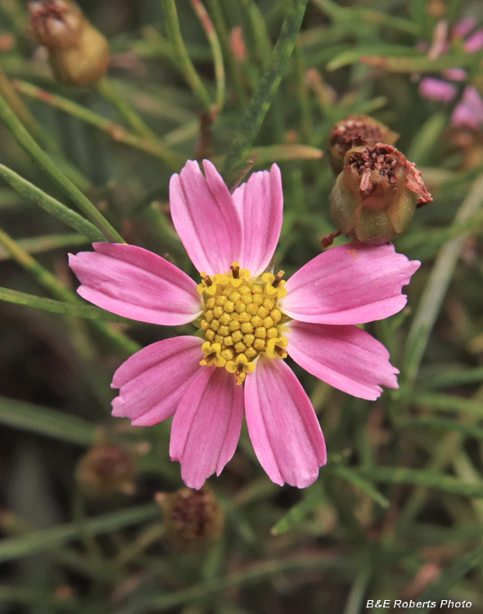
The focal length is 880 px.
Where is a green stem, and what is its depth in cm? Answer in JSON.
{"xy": [105, 125], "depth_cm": 7.4}
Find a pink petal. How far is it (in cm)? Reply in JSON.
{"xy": [349, 286], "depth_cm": 5.3}
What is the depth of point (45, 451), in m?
0.099
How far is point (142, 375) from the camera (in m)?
0.054
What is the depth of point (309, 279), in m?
0.055
